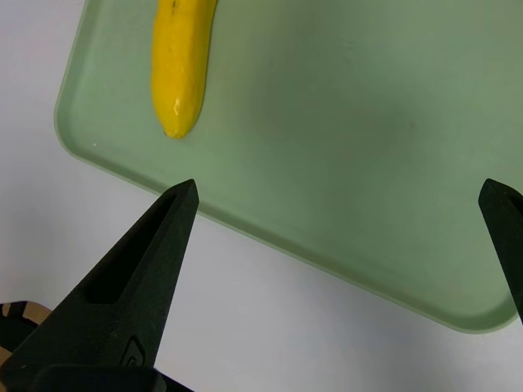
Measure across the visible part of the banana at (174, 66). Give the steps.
True span ~ 3.8 cm
Endpoints: (152, 63), (207, 71)
Span in the image = sqrt((207 - 152)**2 + (71 - 63)**2) = 56 px
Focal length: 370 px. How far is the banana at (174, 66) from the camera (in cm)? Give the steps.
Distance = focal length * true span / span in the image = 370 * 3.8 / 56 = 25.1 cm
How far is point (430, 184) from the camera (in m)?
0.249
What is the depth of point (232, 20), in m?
0.275
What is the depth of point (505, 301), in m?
0.242
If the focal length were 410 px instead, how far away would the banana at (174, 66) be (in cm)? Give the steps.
Distance = focal length * true span / span in the image = 410 * 3.8 / 56 = 27.8 cm
